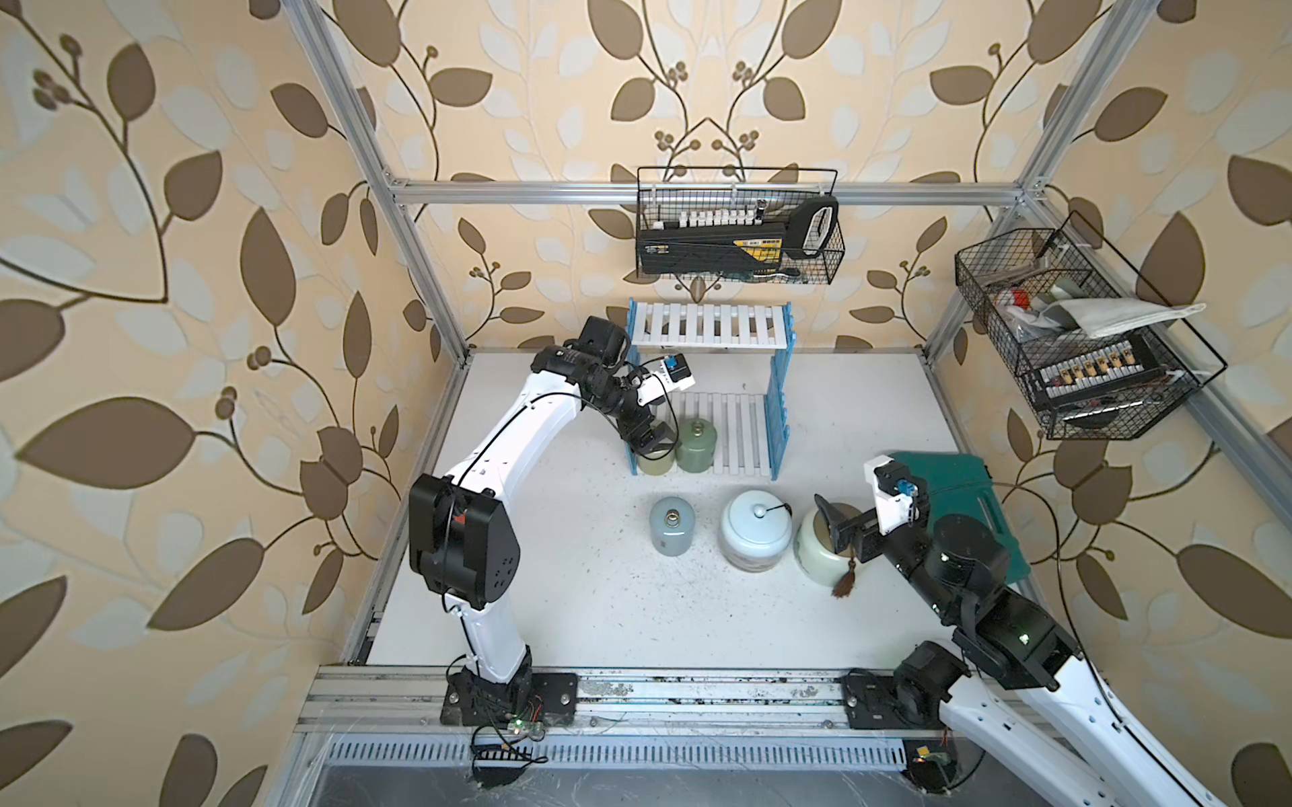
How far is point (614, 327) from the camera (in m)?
0.702
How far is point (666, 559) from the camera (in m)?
0.900
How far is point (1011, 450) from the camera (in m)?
0.999
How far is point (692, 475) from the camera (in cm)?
100.1
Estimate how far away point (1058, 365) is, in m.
0.726
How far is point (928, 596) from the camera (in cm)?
55.9
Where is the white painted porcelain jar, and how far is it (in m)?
(755, 526), 0.822 m
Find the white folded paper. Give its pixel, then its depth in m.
(1101, 317), 0.647 m
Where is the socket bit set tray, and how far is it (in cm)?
(1119, 364), 66.6 cm
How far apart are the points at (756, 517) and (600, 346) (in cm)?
38.8
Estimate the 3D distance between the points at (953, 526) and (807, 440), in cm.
55.5
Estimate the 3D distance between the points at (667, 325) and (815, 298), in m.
0.351
